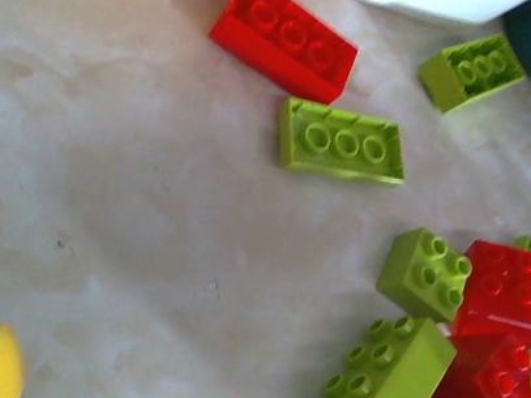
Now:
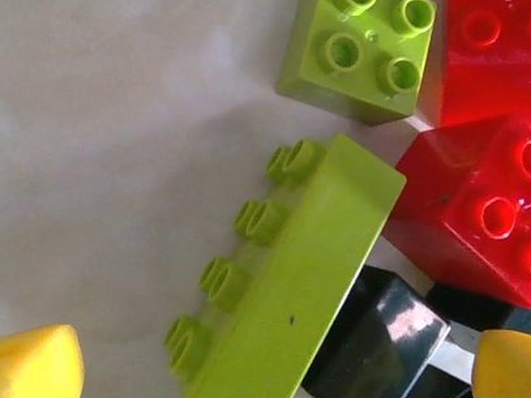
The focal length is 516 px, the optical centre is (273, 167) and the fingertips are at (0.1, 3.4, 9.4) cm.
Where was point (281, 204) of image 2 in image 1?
[394, 348]
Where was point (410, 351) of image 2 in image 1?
out of view
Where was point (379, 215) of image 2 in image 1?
[442, 369]
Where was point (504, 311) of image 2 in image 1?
out of view
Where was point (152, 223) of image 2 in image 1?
[299, 343]
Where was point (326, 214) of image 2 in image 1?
[418, 360]
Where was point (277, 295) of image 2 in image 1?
[389, 397]
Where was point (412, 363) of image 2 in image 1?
out of view
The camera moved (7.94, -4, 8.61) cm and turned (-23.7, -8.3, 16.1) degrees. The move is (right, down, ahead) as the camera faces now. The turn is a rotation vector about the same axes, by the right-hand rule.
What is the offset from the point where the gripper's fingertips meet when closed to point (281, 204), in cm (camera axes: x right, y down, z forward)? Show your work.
Match in image 1: (394, 348)
Lens distortion: small
Corrected for the turn = (394, 348) rotated by (23.7, 8.3, -16.1) degrees = (486, 82)
Parallax in x = 486 - 281 = 205 px
Pixels from centre = 486 - 273 = 213 px
Depth = (focal length * move right - pixels from centre * move ahead) / parallax = (516 * 7.94 - 213 * 8.61) / 205 = (4097.04 - 1833.93) / 205 = 2263.11 / 205 = 11.0 cm
Right of the camera = (x - centre x) * depth / focal length = (281 - 273) * 11.0 / 516 = 0.2 cm
Down from the camera = (y - centre y) * depth / focal length = (204 - 167) * 11.0 / 516 = 0.8 cm
Offset = (right, down, depth) - fingertips = (0.2, 0.8, 11.0) - (0.1, 3.4, 9.4) = (0.1, -2.6, 1.6) cm
Between the fingers? no
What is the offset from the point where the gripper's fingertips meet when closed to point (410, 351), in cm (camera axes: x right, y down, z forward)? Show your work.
Match in image 1: out of view, so can't triangulate
Depth by eye: about 11.2 cm
Right of the camera = (x - centre x) * depth / focal length = (410 - 273) * 11.2 / 516 = 3.0 cm
Down from the camera = (y - centre y) * depth / focal length = (351 - 167) * 11.2 / 516 = 4.0 cm
Offset = (right, down, depth) - fingertips = (3.0, 4.0, 11.2) - (0.1, 3.4, 9.4) = (2.9, 0.6, 1.8) cm
Between the fingers? maybe
